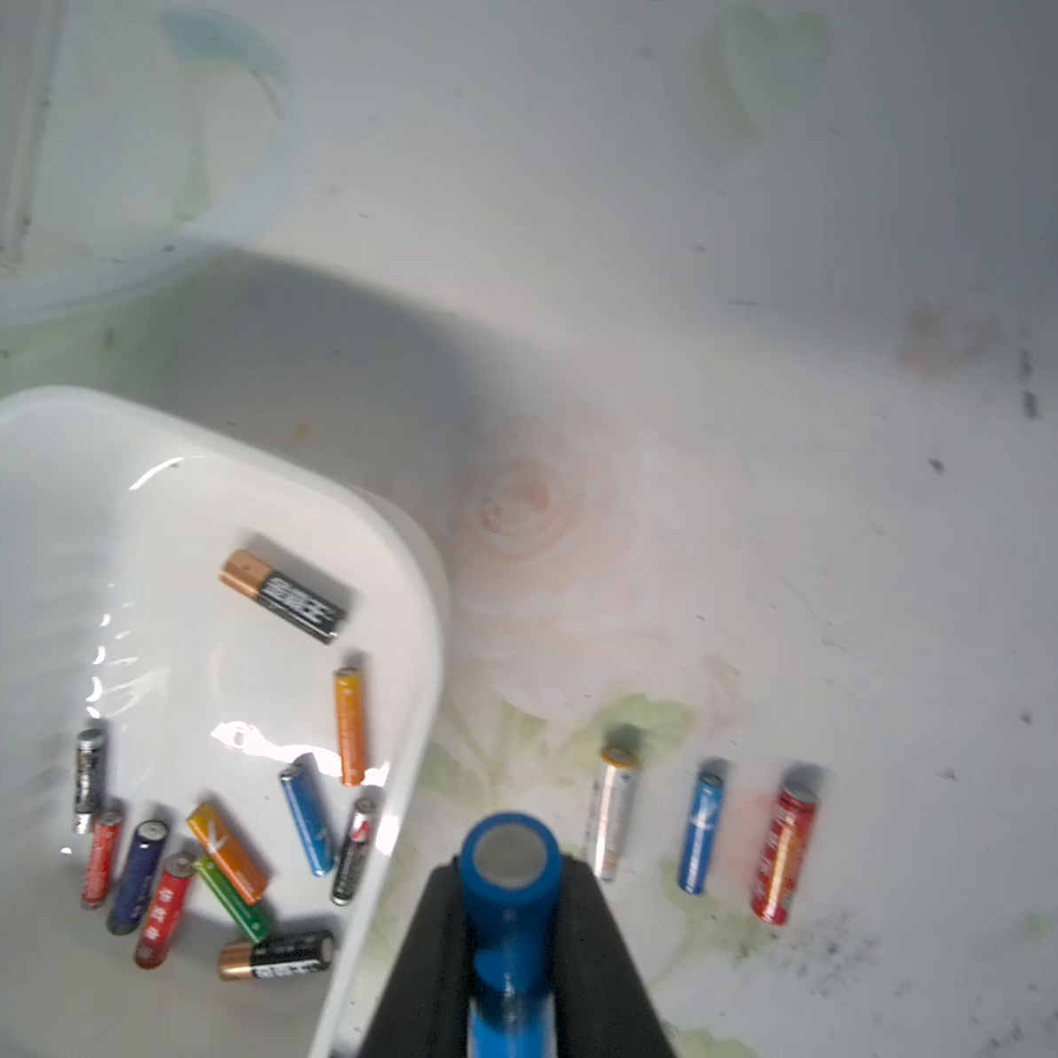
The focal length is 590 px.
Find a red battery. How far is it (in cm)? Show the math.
Location: (797, 802)
Edge pixels: (764, 920), (803, 786)
Span in pixels = √((803 - 764)² + (920 - 786)²) = 140 px
Actual span ≈ 5.3 cm
Distance = focal length · actual span / span in pixels = 590 · 5.3 / 140 = 22.3 cm
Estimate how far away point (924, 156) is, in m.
0.194
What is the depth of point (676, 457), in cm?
21.8
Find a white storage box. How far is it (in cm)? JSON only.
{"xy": [97, 504], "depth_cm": 23.3}
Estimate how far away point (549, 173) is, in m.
0.210
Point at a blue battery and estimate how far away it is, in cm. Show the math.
Location: (709, 787)
Edge pixels: (687, 892), (714, 772)
Span in pixels = √((714 - 687)² + (892 - 772)²) = 123 px
Actual span ≈ 4.7 cm
Distance = focal length · actual span / span in pixels = 590 · 4.7 / 123 = 22.5 cm
